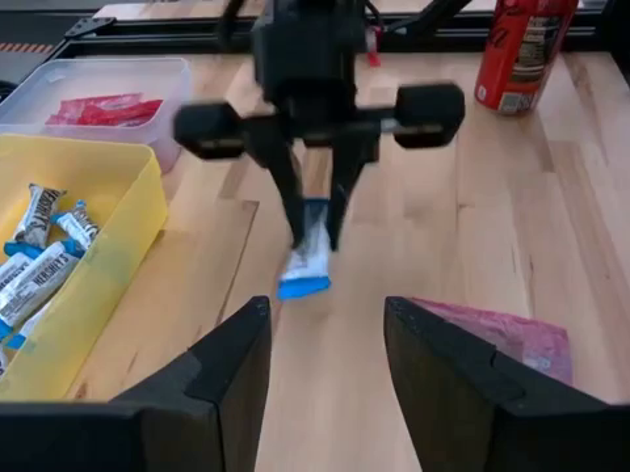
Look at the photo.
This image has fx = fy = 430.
- the point at (x=97, y=83) z-depth: 48.5 cm
- the point at (x=95, y=131) z-depth: 38.0 cm
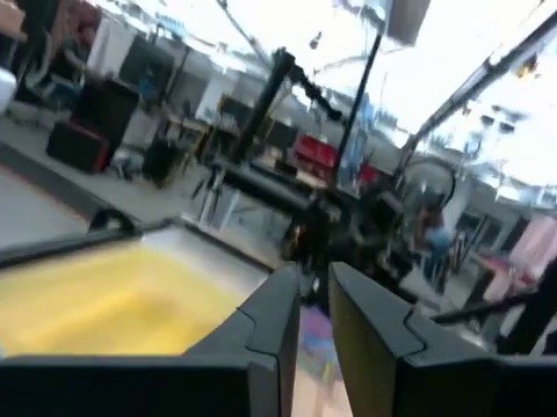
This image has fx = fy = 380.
- the point at (x=93, y=83) z-depth: 408.5 cm
- the point at (x=134, y=58) z-depth: 459.0 cm
